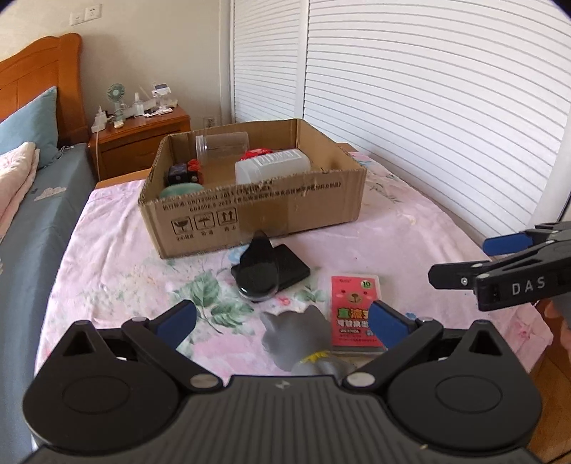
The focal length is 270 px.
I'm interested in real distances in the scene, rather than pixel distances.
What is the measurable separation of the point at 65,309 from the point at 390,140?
0.695 m

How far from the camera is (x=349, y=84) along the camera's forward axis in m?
0.612

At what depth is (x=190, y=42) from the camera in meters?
1.114

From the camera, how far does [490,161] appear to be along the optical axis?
0.367m

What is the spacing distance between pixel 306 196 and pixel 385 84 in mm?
446

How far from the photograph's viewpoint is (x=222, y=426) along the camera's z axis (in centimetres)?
4.4

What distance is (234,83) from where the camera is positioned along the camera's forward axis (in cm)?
132.4

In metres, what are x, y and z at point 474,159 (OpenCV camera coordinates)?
(0.371, -0.155, 0.396)

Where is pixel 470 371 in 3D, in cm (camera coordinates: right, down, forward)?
(5.2, 3.6, 5.3)

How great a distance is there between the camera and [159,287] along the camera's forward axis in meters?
0.254

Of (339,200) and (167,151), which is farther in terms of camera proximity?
(167,151)

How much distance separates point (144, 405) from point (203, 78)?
1640mm

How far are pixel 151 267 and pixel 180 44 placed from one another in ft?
4.717

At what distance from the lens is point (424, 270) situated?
27.5cm

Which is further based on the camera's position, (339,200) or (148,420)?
(339,200)

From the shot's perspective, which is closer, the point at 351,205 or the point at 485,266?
the point at 485,266

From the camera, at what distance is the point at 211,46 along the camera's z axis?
3.901 feet
